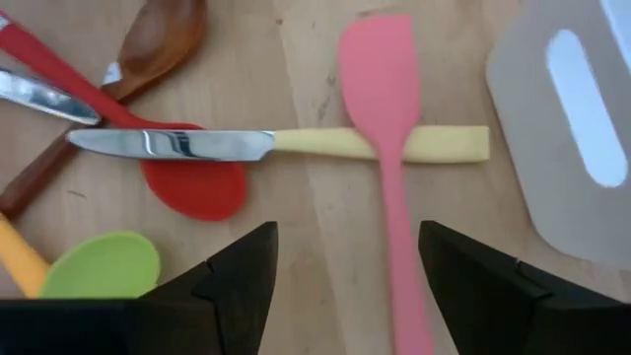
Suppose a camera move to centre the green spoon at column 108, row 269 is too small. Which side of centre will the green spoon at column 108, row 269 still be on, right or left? left
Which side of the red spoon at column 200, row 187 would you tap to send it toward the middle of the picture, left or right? left
